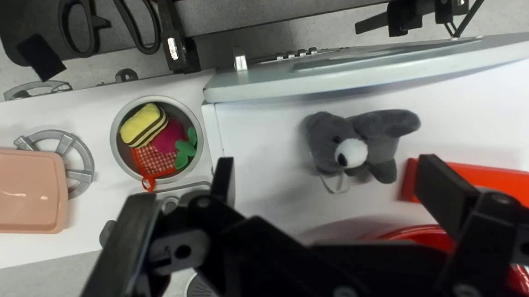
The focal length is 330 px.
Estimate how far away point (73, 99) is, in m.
0.570
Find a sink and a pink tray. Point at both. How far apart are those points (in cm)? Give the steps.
Sink: pixel (118, 138), depth ≈ 58.6 cm
Pink tray: pixel (19, 190), depth ≈ 56.2 cm
Difference across the image ≈ 17.8 cm
Depth difference = 58.6 - 56.2 = 2.4 cm
Straight-line distance = √(difference across the image² + depth difference²) = √(17.8² + 2.4²) = 18.0 cm
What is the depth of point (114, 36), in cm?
32.2
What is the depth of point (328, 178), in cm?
23.7
